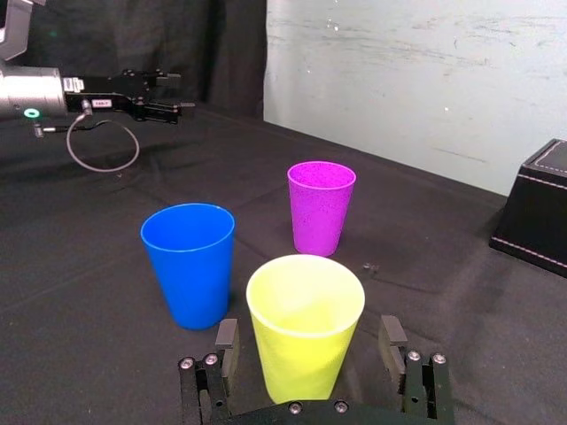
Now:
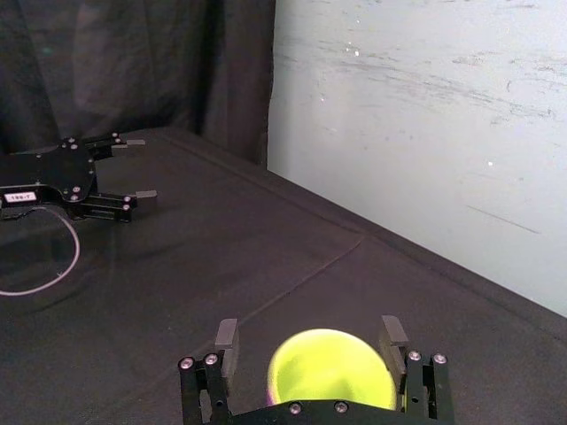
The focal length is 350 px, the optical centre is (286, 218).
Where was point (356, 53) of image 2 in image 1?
[335, 28]
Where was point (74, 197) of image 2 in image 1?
[140, 102]
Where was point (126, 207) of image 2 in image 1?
[175, 110]
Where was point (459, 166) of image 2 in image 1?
[422, 114]
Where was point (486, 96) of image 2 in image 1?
[439, 53]
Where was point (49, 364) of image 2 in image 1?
[128, 214]
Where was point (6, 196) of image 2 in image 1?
[92, 101]
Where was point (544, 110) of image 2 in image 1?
[482, 60]
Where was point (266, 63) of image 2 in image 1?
[260, 39]
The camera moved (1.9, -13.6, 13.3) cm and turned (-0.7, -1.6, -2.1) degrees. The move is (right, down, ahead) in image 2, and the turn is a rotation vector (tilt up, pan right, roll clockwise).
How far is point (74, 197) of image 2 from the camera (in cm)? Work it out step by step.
Match in image 1: (140, 102)
Lens distortion: small
With the camera's turn undone = (140, 102) rotated by (0.7, 1.6, 2.1) degrees = (155, 93)
Disparity in y = 93 - 197 = -104 px
Pixels from centre = 93 - 218 = -125 px
Depth = (focal length * move down - pixels from centre * move ahead) / disparity = (350 * (-13.6) - (-125) * 13.3) / (-104) = (-4760 - (-1662.5)) / (-104) = -3097.5 / (-104) = 29.8 cm
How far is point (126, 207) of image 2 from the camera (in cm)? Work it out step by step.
Match in image 1: (175, 110)
Lens distortion: small
With the camera's turn undone = (175, 110) rotated by (0.7, 1.6, 2.1) degrees = (189, 102)
Disparity in y = 102 - 207 = -105 px
Pixels from centre = 102 - 218 = -116 px
Depth = (focal length * move down - pixels from centre * move ahead) / disparity = (350 * (-13.6) - (-116) * 13.3) / (-105) = (-4760 - (-1542.8)) / (-105) = -3217.2 / (-105) = 30.6 cm
